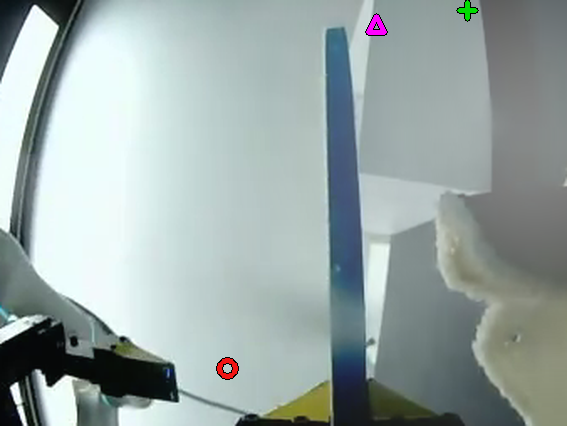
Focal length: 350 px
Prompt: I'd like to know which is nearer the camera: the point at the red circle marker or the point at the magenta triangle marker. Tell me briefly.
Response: The nearer one is the point at the magenta triangle marker.

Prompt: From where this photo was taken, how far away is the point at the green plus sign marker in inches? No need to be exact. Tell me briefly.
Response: The point at the green plus sign marker sits about 14 inches away.

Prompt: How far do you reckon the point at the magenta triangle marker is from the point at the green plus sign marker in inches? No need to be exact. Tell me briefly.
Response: roughly 5 inches

